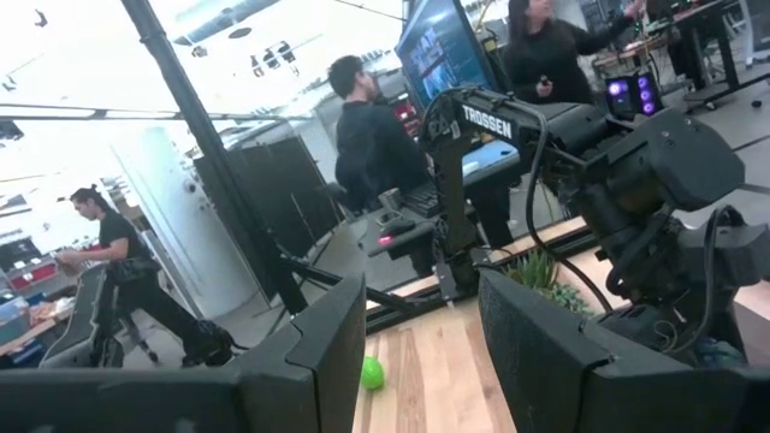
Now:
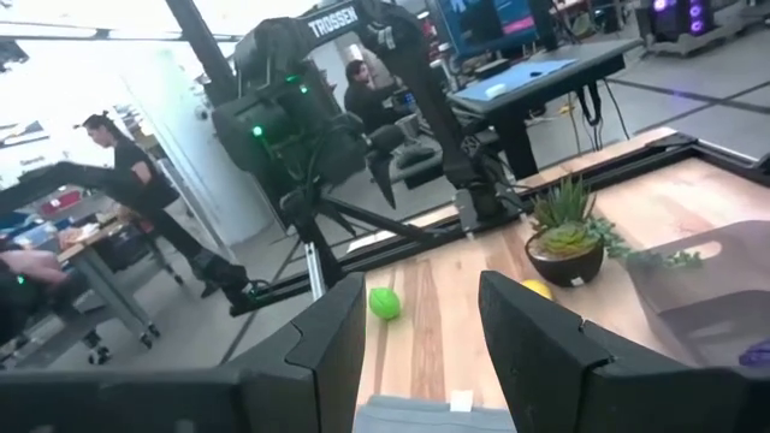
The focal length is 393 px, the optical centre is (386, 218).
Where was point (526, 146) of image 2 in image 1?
[505, 215]
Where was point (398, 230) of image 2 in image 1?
[382, 300]
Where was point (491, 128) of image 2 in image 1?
[468, 201]
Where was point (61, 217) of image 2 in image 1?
[34, 291]
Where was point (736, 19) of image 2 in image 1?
[681, 103]
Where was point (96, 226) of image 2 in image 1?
[71, 300]
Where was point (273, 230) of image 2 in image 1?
[256, 302]
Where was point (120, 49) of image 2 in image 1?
[115, 127]
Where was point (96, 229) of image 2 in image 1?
[71, 303]
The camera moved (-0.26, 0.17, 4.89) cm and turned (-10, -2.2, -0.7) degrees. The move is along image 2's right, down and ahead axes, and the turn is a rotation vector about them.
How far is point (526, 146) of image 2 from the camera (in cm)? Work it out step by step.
In image 1: (505, 215)
Lens distortion: small
With the camera's turn undone = (505, 215) rotated by (10, 2.2, 0.7) degrees = (524, 147)
Parallax in x = 524 - 526 = -2 px, too small to triangulate
Depth ~ 111.2 cm
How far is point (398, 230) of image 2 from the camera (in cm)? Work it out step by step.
In image 1: (382, 300)
Lens distortion: small
With the camera's turn undone = (382, 300) rotated by (10, 2.2, 0.7) degrees = (396, 230)
Parallax in x = 396 - 398 = -2 px, too small to triangulate
Depth ~ 79.9 cm
